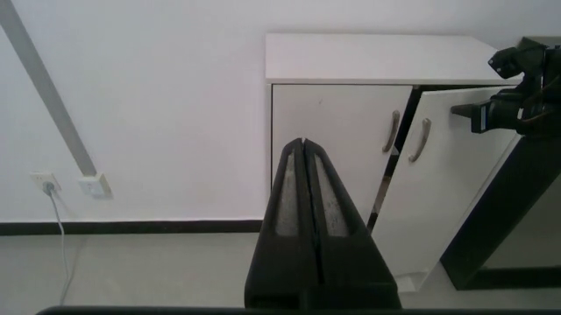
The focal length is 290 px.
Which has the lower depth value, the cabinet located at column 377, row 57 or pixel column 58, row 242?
The cabinet located at column 377, row 57 is closest.

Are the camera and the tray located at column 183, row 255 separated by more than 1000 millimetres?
This photo doesn't show any tray.

